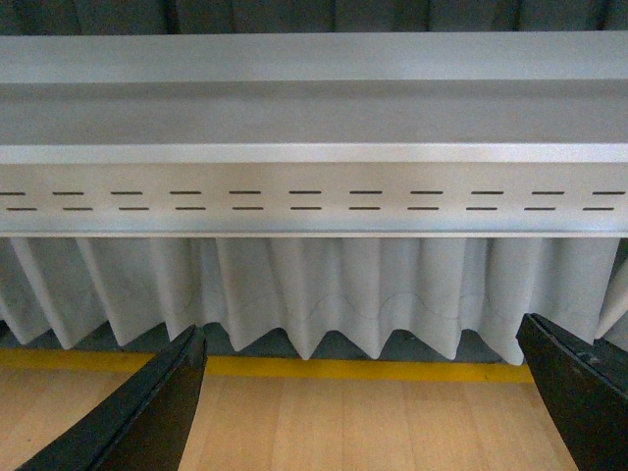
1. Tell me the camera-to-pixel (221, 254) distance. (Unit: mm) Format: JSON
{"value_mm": 742}
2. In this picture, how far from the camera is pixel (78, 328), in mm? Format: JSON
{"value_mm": 740}
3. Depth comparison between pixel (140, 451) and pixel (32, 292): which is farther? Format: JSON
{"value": "pixel (32, 292)"}
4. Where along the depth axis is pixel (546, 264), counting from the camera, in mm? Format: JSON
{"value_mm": 727}
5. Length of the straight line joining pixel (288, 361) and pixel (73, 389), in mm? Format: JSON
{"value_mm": 413}
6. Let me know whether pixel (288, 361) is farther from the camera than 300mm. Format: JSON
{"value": true}
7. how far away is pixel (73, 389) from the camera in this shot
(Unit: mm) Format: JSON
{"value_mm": 736}
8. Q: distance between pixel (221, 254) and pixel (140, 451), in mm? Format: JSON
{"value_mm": 687}
